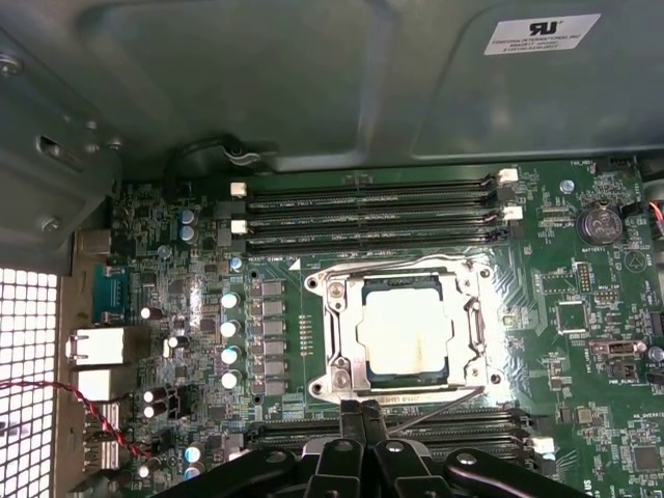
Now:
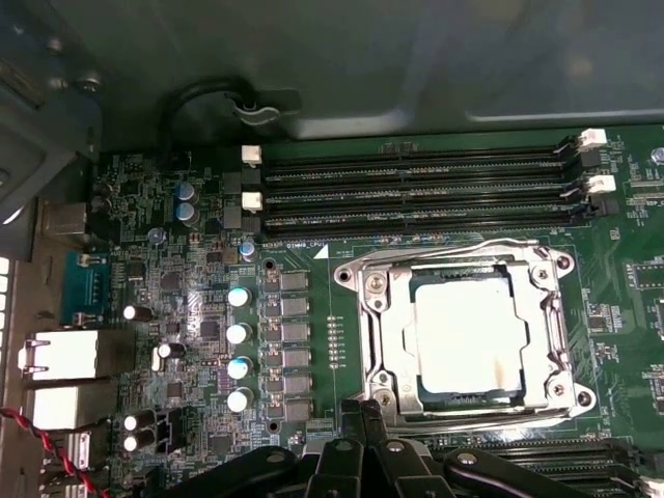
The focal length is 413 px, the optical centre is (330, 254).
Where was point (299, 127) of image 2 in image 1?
[278, 162]
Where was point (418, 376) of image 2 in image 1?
[367, 361]
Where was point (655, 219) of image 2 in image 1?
[559, 238]
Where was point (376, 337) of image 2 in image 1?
[335, 331]
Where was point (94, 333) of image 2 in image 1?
[121, 330]
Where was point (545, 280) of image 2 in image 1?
[468, 287]
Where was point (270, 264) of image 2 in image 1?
[254, 273]
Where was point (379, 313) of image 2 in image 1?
[338, 313]
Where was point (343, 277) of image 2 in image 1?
[312, 284]
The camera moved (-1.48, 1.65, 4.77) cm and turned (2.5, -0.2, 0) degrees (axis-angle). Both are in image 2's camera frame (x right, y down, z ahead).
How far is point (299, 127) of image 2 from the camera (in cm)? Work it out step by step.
Same point in image 1: (278, 162)
Lens distortion: small
Corrected for the turn = (278, 162) rotated by (-2.5, 0.2, 0) degrees = (280, 181)
Disparity in y = 181 − 127 = 54 px
Pixels from centre = 181 − 254 = -73 px
Depth = (focal length × move down − pixels from centre × move ahead) / disparity = (413 × 1.65 − (-73) × 4.77) / 54 = (681.45 − (-348.21)) / 54 = 1029.66 / 54 = 19.1 cm
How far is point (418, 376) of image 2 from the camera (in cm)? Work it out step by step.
Same point in image 1: (367, 361)
Lens distortion: small
Corrected for the turn = (367, 361) rotated by (-2.5, 0.2, 0) degrees = (369, 381)
Disparity in x = 369 − 418 = -49 px
Pixels from centre = 369 − 330 = 39 px
Depth = (focal length × move right − pixels from centre × move ahead) / disparity = (413 × (-1.48) − 39 × 4.77) / (-49) = (-611.24 − 186.03) / (-49) = -797.27 / (-49) = 16.3 cm
